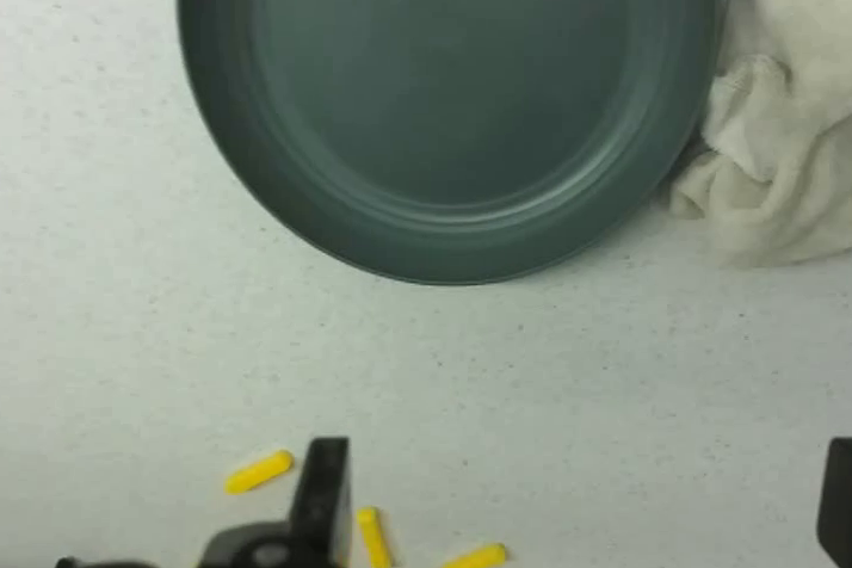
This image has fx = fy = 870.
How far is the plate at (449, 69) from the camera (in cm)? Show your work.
True span ≈ 24.9 cm
Edge pixels: (198, 103), (703, 103)
Span in the image = 703 − 198 = 505 px
Distance from the camera = focal length × true span / span in the image = 870 × 24.9 / 505 = 42.9 cm
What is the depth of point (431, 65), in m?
0.447
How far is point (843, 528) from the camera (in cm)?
15.3
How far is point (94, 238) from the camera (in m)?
0.535
